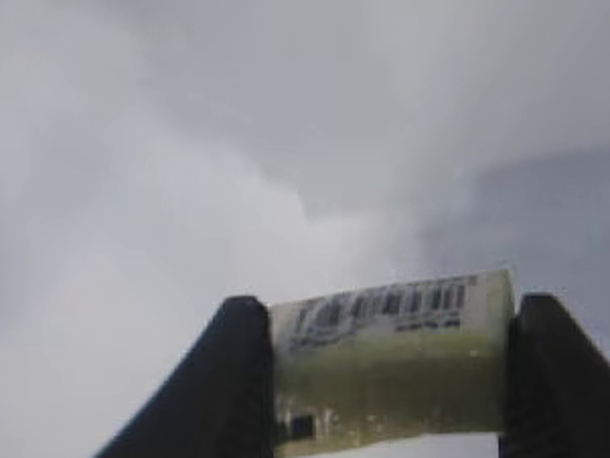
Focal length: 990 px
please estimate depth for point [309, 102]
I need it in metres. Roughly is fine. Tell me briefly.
The camera sees point [309, 102] at a depth of 0.16 metres.
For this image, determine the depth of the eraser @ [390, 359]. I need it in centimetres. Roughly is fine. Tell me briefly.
Measured from the camera, the eraser @ [390, 359] is 11 centimetres away.
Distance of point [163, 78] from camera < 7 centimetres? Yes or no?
no
